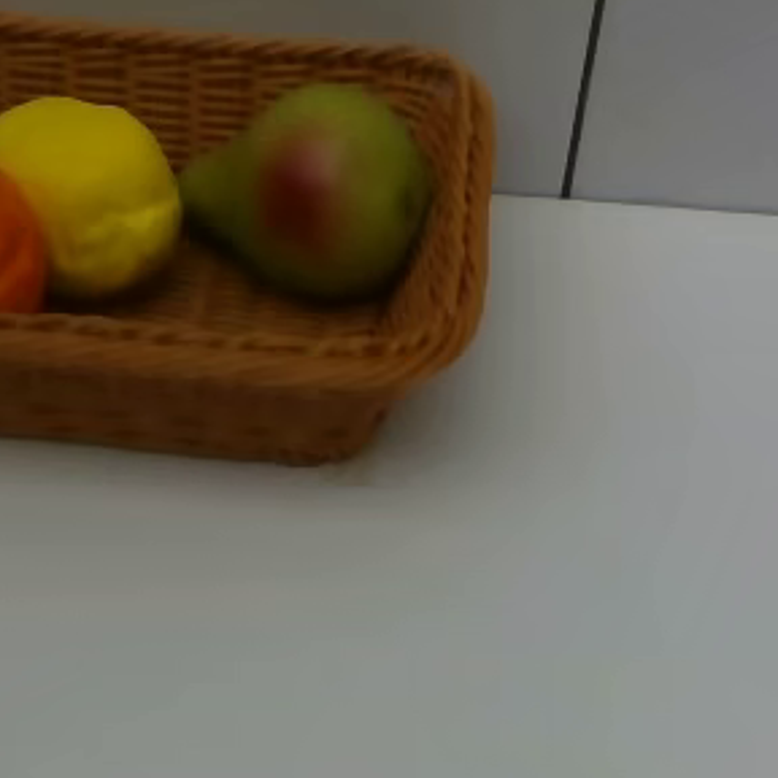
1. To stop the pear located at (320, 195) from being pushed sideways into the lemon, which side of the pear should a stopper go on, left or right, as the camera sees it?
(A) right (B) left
B
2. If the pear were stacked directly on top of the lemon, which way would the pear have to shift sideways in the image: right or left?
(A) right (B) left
B
